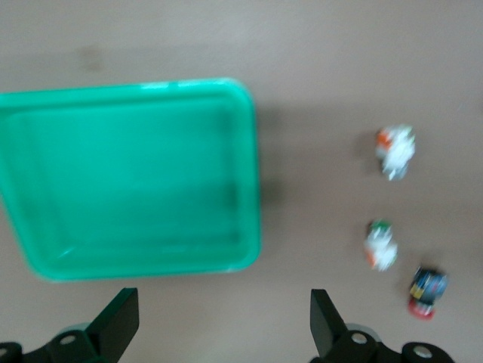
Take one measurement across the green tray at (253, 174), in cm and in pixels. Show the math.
Real span ≈ 27.2 cm
Opposite edges: (124, 85), (135, 277)
Apparent span = √((135 − 124)² + (277 − 85)²) = 192 px
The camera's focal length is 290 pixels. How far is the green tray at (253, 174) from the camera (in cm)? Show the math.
Distance = focal length × real span ÷ apparent span = 290 × 27.2 ÷ 192 = 41.1 cm
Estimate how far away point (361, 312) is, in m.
0.515
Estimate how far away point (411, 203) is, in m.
0.434
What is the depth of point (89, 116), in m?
0.377
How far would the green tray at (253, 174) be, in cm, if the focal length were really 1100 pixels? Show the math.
Distance = focal length × real span ÷ apparent span = 1100 × 27.2 ÷ 192 = 155.8 cm
